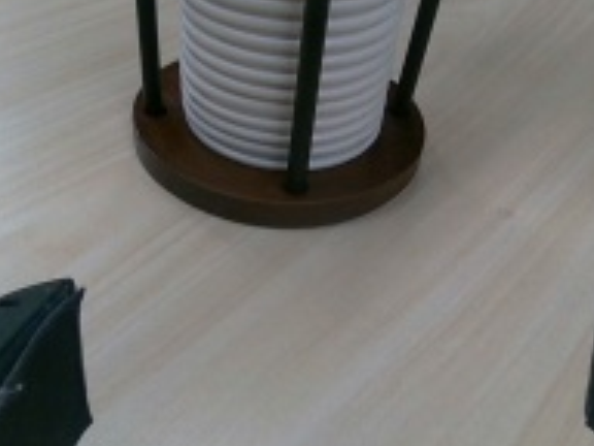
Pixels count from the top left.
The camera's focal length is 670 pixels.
> Need depth of the point at column 88, row 298 from the camera.
190 mm
> How far away does the point at column 60, row 258 sit from the point where this was shot?
200 mm
> Give me the range from the camera to the point at column 134, row 66.
289 mm
